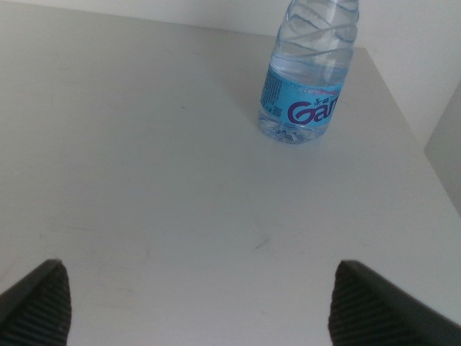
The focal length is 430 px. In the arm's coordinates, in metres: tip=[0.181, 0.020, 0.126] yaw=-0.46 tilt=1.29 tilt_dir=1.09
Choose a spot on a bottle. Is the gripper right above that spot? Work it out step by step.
Bottle: pixel (318, 30)
Where the gripper would land: below the picture
Gap right in the picture ≈ 0.101 m
Gap up in the picture ≈ 0.267 m
Picture right, in the arm's axes = (cos(yaw), sin(yaw)) = (cos(-0.46), sin(-0.46)) = (0.896, -0.444)
Picture up, in the arm's axes = (-sin(yaw), cos(yaw)) = (0.444, 0.896)
Move = gap right * picture right + gap up * picture up = 0.101 * (0.896, -0.444) + 0.267 * (0.444, 0.896) = (0.209, 0.194) m
Target = tip + move = (0.181, 0.020) + (0.209, 0.194) = (0.390, 0.214) m
Distance to move = sqrt(0.209^2 + 0.194^2) = 0.285 m
Lined up (within 0.02 m)? 0.285 >= 0.02, so no
